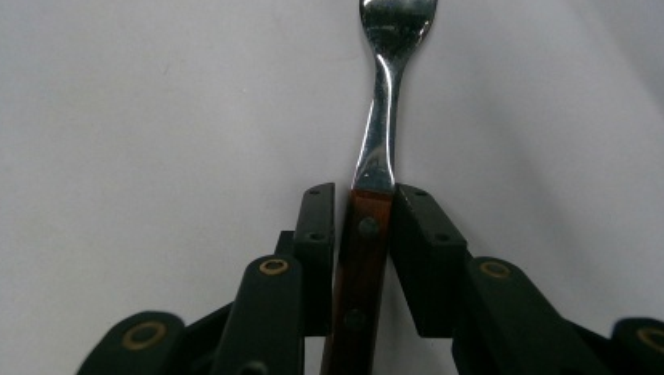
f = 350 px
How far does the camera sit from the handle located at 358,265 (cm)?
About 8.4 centimetres from the camera.
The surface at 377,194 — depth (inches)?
Depth: 3.4 inches.
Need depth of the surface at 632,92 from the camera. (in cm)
That's 11.0 centimetres.
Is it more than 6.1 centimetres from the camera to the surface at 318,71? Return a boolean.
true
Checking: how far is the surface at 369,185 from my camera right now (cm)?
I'd estimate 8.7 centimetres.
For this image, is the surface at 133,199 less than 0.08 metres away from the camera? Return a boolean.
false
